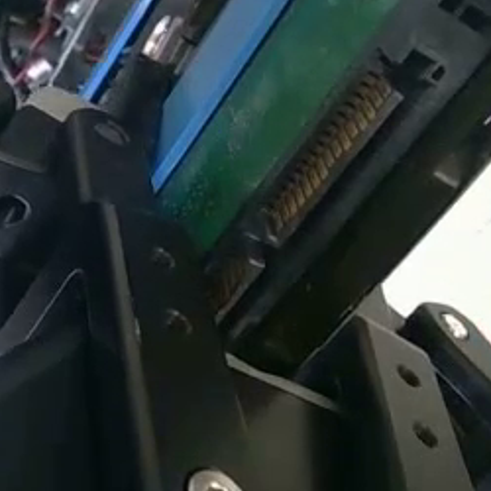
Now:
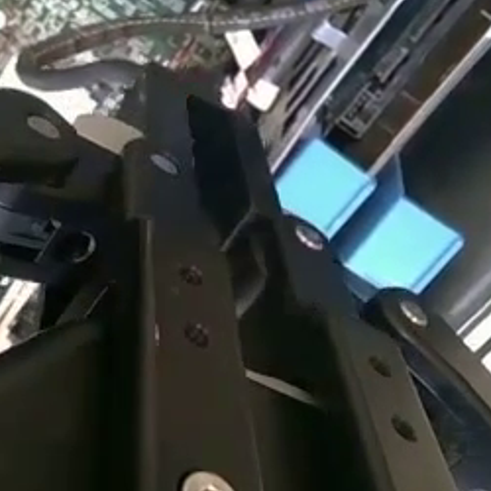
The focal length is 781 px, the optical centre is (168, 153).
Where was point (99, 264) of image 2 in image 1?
on the gripper
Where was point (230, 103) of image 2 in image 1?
out of view
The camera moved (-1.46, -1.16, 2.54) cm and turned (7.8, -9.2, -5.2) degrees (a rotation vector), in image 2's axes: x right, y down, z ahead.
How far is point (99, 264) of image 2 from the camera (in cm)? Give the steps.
Match in image 1: it moves with the camera, so can't triangulate
Estimated depth ≈ 10.4 cm
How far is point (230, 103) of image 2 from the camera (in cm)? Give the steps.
Match in image 1: out of view, so can't triangulate
Estimated depth ≈ 30.1 cm
